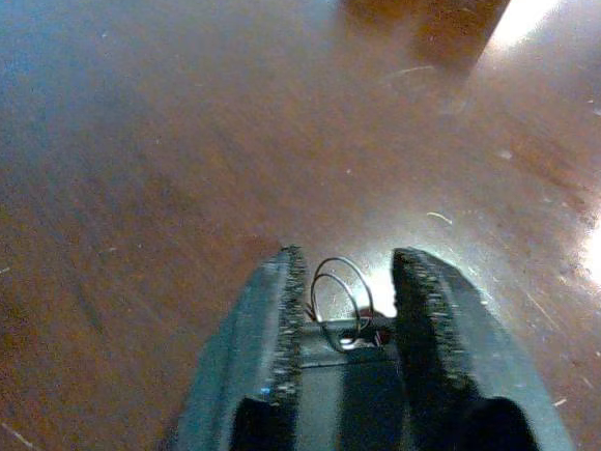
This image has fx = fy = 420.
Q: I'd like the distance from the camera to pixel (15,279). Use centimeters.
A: 11.7 centimeters
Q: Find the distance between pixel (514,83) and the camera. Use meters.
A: 0.210 meters
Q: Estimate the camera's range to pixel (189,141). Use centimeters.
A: 15.6 centimeters
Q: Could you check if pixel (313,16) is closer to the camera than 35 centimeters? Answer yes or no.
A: Yes
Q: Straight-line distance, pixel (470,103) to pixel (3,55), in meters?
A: 0.206 meters
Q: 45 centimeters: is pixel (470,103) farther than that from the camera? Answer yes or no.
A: No
